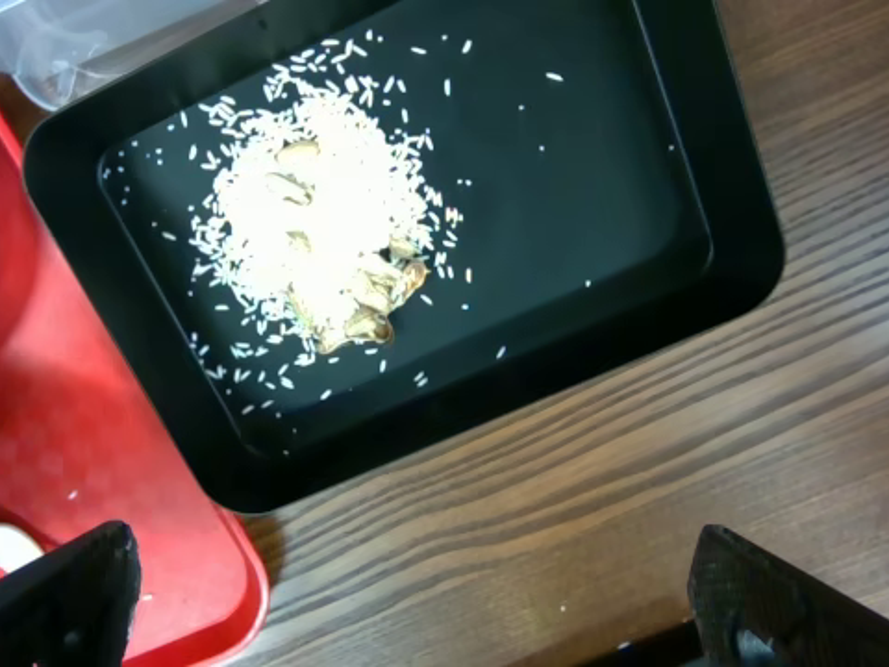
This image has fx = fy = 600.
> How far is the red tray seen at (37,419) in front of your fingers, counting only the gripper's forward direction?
~18.0 centimeters
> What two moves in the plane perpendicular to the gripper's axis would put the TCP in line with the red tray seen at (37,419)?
left: 18.9 centimeters, then down: 9.3 centimeters
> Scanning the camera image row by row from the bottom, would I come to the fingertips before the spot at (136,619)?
no
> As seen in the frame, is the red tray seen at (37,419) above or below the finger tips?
above
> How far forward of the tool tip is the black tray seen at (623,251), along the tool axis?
~19.8 centimeters
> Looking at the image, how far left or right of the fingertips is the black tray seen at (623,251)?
right: 9.6 centimeters
